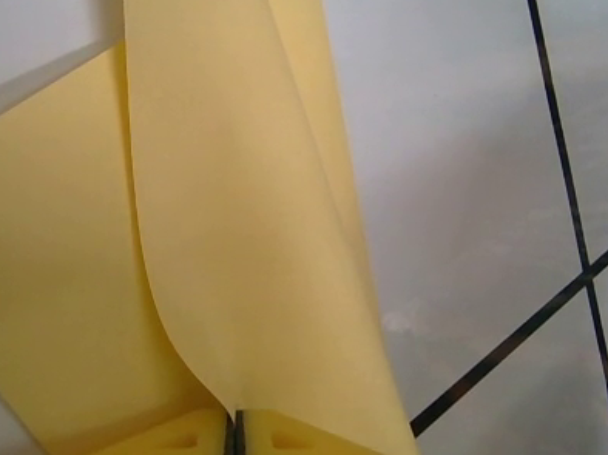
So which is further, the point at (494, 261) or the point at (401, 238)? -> The point at (494, 261).
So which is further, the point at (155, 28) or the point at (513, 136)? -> The point at (513, 136).
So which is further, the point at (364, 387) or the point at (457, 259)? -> The point at (457, 259).
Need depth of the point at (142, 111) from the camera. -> Around 8.4 cm.
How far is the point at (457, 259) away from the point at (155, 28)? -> Around 8.1 cm.
